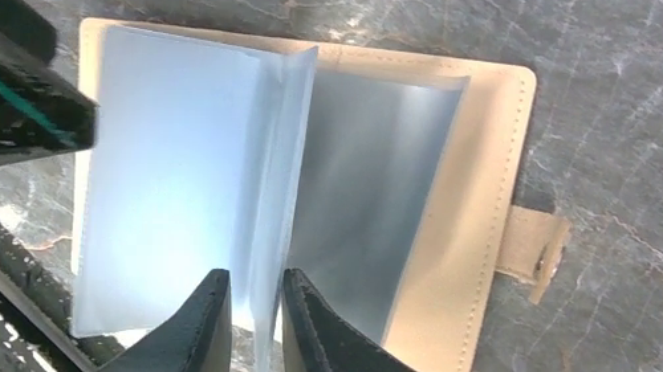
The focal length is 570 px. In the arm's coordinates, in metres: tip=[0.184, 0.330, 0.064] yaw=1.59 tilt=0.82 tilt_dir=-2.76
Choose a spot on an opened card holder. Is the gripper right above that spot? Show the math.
Opened card holder: pixel (491, 187)
Spot straight below the gripper: (308, 247)
Error right in the picture ≈ 0.057 m
Error up in the picture ≈ 0.022 m
Picture right, in the arm's axes = (cos(yaw), sin(yaw)) = (cos(1.59), sin(1.59)) = (-0.019, 1.000)
Picture up, in the arm's axes = (-sin(yaw), cos(yaw)) = (-1.000, -0.019)
Move = error right * picture right + error up * picture up = 0.057 * (-0.019, 1.000) + 0.022 * (-1.000, -0.019) = (-0.023, 0.057) m
Goal = tip + move = (0.184, 0.330) + (-0.023, 0.057) = (0.161, 0.387) m
Length of the move = sqrt((-0.023)^2 + 0.057^2) = 0.061 m
Lined up (within 0.02 m)? 0.061 >= 0.02, so no
